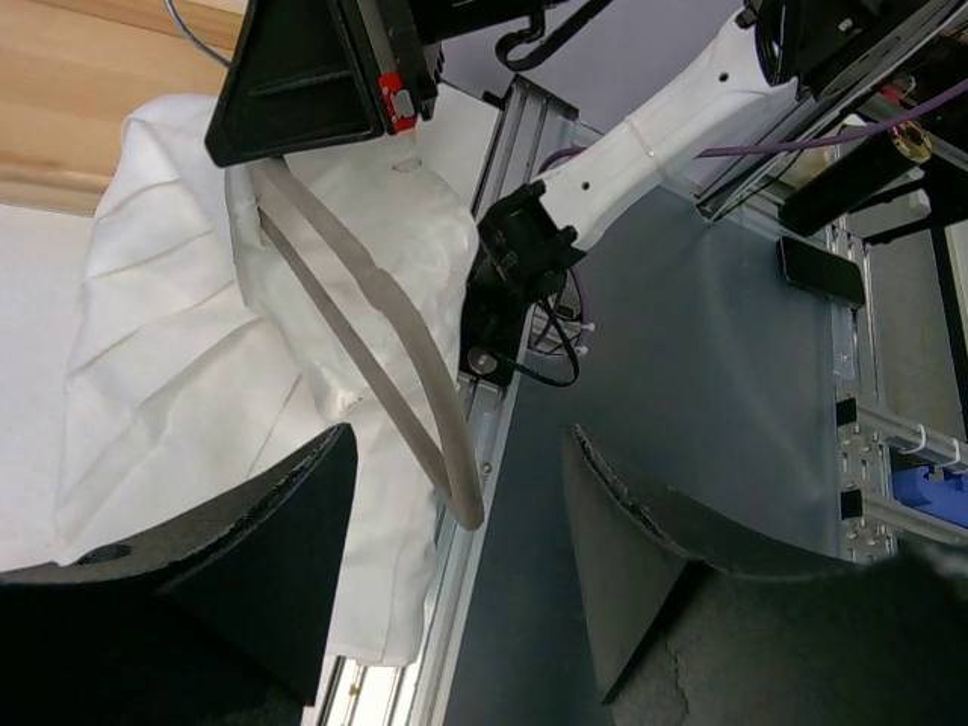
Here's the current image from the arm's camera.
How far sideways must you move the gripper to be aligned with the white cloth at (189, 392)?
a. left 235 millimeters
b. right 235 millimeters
a.

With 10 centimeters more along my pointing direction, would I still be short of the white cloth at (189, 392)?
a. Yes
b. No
a.

